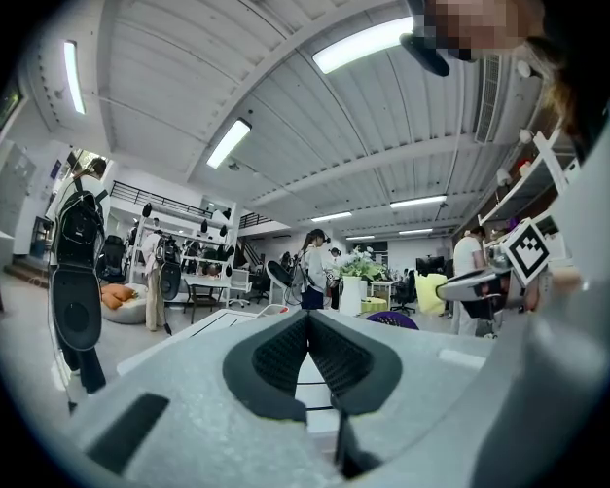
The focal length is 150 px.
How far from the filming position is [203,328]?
1.366 feet

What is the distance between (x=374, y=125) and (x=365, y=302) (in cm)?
227.5

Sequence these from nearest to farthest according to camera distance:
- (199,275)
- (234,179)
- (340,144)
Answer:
1. (340,144)
2. (199,275)
3. (234,179)

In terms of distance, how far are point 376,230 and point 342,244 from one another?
124.9cm

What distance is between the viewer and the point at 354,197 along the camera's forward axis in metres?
3.433

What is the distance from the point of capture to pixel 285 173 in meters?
2.754

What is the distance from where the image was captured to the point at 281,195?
334.7 cm

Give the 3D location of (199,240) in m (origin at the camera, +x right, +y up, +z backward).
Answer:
(-2.169, 0.062, -2.664)

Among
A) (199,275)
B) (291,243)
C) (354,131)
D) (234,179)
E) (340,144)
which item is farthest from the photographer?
(291,243)

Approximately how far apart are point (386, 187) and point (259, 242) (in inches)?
186.37

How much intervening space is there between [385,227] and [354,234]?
110.9 cm

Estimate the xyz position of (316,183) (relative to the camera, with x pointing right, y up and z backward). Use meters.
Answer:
(0.229, 1.192, -2.747)

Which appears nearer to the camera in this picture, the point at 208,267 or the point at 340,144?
the point at 340,144

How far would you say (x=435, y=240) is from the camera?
4099mm

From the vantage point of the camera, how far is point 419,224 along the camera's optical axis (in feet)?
13.798

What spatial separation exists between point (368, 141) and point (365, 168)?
0.449m

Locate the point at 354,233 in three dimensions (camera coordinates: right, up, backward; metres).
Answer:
(1.765, 0.376, -5.045)

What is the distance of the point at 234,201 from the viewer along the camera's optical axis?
11.929ft

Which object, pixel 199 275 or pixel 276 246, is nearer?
pixel 199 275

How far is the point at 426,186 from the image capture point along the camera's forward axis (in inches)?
100.13

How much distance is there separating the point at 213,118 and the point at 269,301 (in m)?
4.102

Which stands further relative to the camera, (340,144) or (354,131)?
(340,144)

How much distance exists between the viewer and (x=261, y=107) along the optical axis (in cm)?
135.9
